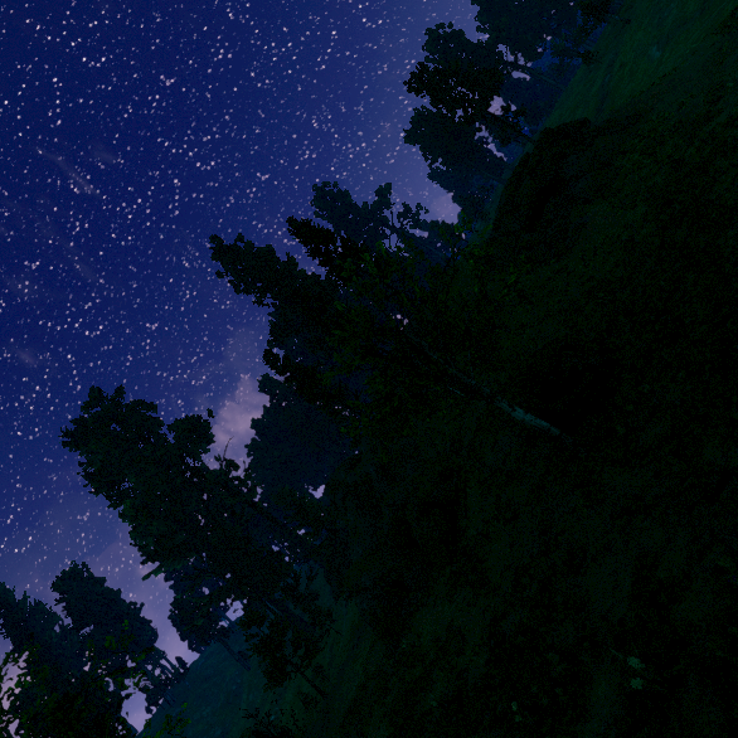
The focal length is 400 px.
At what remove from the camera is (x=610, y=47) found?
5793 cm

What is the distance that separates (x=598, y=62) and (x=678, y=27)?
2244 centimetres

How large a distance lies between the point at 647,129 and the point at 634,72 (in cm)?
3062

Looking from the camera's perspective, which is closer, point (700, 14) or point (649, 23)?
point (700, 14)

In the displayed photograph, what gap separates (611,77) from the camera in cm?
4967

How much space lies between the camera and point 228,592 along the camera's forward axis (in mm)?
67545

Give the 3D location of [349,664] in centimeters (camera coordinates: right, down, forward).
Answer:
(-200, 2777, 3730)

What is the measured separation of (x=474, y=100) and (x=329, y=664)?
78925 millimetres

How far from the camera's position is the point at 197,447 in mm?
69553

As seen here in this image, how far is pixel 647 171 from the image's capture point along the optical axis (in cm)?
2205

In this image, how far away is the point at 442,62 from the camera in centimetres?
5340

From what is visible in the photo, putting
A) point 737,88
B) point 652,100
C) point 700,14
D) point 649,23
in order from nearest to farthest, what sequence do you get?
point 737,88 → point 652,100 → point 700,14 → point 649,23

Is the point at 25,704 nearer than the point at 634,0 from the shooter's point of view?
No

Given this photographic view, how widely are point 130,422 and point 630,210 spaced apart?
81.7 meters

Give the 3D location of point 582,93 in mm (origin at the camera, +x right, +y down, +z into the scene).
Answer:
(30189, -39178, 59034)

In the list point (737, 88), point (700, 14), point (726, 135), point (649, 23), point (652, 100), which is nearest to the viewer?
point (726, 135)

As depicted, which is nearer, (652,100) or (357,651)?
(652,100)

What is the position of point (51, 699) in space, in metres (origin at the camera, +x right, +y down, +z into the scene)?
(-11.61, 12.02, 14.13)

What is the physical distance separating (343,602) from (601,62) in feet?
284

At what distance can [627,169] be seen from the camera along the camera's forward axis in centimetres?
2335

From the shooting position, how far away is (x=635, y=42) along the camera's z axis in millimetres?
45851

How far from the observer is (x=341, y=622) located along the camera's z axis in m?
58.1

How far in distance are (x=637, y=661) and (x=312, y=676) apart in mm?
64634
